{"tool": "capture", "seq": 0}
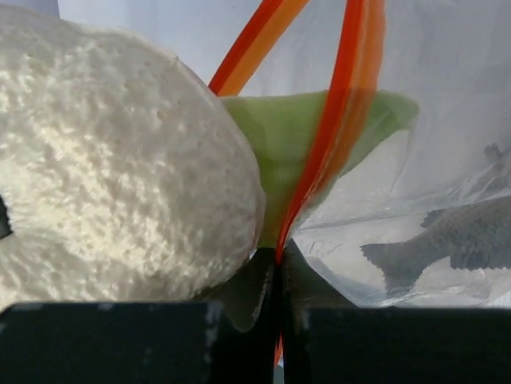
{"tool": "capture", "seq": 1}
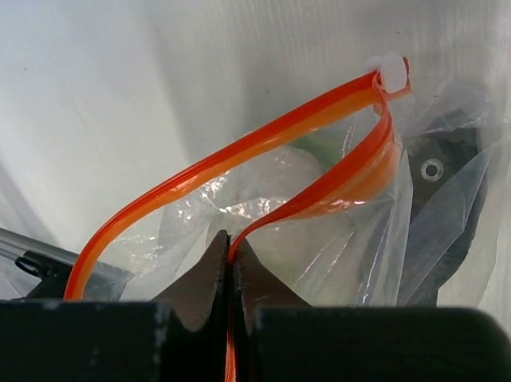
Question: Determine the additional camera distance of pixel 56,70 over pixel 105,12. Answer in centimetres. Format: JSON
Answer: {"value_cm": 5.9}

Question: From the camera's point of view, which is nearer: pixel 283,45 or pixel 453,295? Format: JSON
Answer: {"value": "pixel 283,45"}

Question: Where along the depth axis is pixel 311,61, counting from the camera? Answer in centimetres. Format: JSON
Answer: {"value_cm": 23.1}

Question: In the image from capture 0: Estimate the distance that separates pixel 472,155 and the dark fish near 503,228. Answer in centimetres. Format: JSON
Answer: {"value_cm": 6.1}

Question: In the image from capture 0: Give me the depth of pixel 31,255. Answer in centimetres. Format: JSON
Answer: {"value_cm": 8.9}

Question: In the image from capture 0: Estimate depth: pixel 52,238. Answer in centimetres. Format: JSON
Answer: {"value_cm": 8.9}

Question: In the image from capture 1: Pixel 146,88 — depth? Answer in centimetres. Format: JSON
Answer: {"value_cm": 30.0}

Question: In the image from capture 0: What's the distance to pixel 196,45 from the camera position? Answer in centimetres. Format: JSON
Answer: {"value_cm": 47.9}

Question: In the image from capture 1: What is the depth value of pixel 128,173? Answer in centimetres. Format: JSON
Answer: {"value_cm": 38.2}

